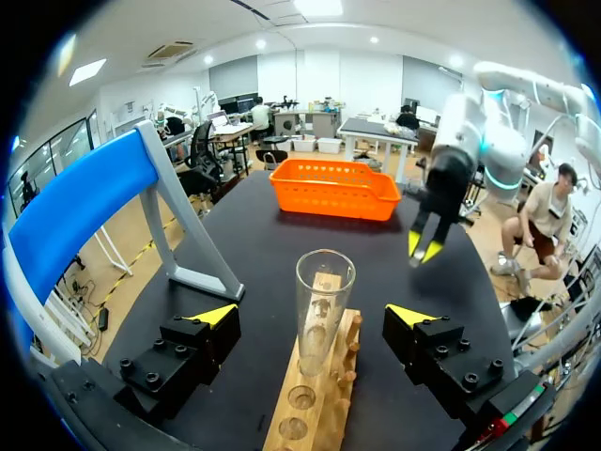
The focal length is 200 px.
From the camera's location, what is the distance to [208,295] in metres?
0.287

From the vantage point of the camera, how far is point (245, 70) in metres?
3.941

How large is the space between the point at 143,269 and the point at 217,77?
589.0cm

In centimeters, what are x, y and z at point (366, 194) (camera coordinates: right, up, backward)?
(11.7, 8.3, -39.7)

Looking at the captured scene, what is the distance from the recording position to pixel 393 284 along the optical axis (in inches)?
12.08

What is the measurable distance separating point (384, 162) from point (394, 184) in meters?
2.465

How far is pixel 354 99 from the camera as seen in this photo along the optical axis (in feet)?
12.999

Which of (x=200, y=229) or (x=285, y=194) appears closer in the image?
(x=200, y=229)

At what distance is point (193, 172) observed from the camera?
4.096ft

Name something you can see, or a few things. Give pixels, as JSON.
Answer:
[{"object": "glass test tube", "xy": [324, 301]}]

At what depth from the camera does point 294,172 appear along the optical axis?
53.8 centimetres

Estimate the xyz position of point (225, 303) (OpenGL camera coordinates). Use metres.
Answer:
(-0.132, -0.107, -0.279)

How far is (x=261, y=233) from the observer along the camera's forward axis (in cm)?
41.1

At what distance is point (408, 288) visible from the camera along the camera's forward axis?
0.297m

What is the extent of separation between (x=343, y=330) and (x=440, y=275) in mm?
224

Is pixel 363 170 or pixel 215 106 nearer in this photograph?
pixel 363 170

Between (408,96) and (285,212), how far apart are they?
5.310 metres

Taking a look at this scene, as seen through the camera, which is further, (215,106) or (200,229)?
(215,106)
